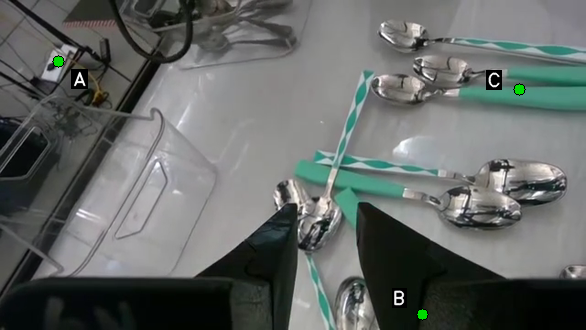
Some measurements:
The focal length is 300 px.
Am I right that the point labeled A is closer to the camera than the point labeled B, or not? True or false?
false
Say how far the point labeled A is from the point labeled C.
134.0in
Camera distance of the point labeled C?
10.1in
